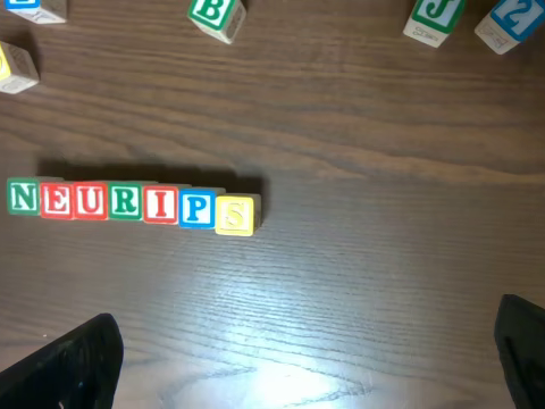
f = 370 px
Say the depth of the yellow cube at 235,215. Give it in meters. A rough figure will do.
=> 0.29 m.
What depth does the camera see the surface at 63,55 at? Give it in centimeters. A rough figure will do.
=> 33 cm.
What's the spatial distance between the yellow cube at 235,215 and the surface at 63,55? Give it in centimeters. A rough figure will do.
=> 21 cm.
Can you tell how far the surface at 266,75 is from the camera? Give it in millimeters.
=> 303 mm.
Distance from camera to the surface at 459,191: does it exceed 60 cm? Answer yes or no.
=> No.
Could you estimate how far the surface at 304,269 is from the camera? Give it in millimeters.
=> 315 mm.
